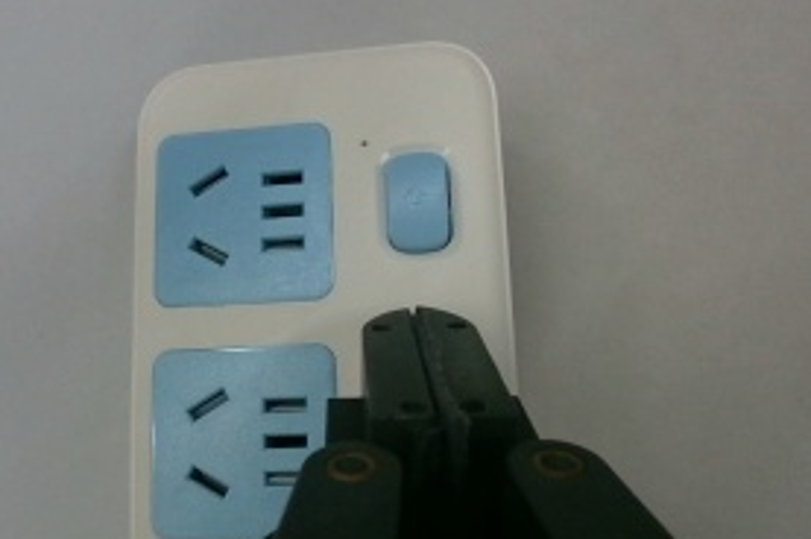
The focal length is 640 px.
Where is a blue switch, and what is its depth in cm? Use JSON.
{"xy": [417, 171], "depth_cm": 11.9}
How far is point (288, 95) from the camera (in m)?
0.125
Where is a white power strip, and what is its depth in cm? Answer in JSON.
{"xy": [323, 194], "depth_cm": 12.1}
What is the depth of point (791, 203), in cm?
13.8
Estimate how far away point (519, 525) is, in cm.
6.7
